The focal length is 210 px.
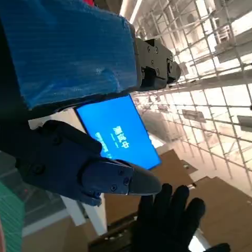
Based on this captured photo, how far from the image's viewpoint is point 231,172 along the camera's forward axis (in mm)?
3895

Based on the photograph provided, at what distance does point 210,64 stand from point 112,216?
125.87 inches

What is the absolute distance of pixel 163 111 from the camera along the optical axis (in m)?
6.11

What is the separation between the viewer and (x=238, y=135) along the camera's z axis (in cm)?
362.0

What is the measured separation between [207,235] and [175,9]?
13.039 feet

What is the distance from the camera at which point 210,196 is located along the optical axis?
3175 mm

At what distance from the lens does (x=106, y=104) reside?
1325mm

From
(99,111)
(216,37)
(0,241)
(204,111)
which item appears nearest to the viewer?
(0,241)

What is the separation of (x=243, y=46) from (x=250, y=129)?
133.6 centimetres

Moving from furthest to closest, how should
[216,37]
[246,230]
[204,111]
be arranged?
1. [204,111]
2. [216,37]
3. [246,230]

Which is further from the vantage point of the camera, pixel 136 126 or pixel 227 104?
pixel 227 104

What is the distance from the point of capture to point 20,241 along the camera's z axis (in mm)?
486

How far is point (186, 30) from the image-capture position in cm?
390.9

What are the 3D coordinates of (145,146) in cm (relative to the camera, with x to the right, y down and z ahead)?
(13.3, 13.9, 138.0)

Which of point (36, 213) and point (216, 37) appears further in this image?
point (216, 37)

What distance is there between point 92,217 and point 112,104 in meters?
0.68

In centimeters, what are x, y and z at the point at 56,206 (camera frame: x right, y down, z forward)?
(-46.1, 53.7, 140.5)

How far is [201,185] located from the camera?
138.40 inches

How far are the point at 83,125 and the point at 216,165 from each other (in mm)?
3859

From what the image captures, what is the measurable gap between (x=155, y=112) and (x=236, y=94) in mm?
2989

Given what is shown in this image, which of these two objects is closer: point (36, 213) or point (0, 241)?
point (0, 241)

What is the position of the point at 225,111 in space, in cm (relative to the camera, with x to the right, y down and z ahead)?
(184.7, -27.9, 369.6)

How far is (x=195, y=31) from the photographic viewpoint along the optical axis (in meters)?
3.66
